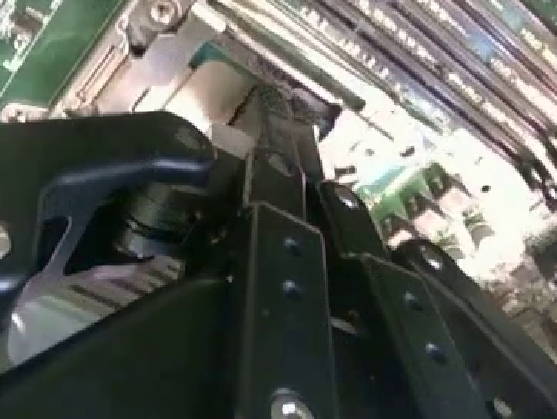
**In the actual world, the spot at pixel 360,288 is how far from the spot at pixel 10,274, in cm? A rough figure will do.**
approx. 5 centimetres

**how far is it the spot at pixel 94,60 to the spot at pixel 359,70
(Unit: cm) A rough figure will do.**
approx. 7 centimetres

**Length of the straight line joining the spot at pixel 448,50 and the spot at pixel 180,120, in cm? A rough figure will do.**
approx. 8 centimetres

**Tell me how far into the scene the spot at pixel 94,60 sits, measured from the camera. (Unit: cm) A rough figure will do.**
approx. 15 centimetres

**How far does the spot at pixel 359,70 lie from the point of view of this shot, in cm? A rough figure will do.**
approx. 16 centimetres

